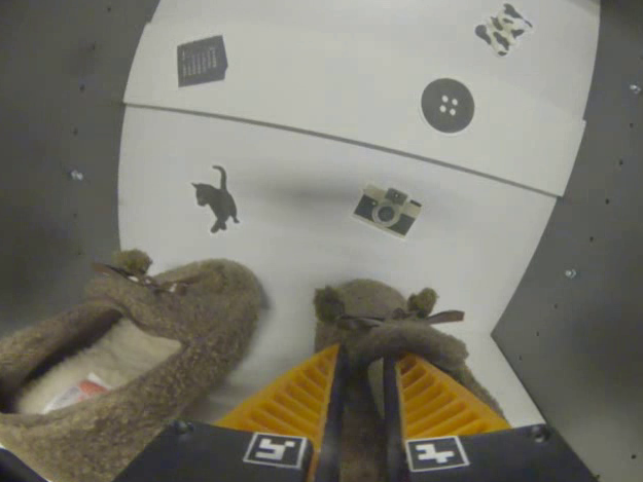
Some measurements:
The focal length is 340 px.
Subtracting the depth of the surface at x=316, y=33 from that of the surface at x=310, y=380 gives -0.056 m.
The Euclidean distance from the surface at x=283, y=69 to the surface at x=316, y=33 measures 0.035 m.
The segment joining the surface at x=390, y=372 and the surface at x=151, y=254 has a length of 0.215 m.
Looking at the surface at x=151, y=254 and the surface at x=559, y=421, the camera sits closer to the surface at x=559, y=421.
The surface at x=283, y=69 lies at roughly 0.187 m from the camera.
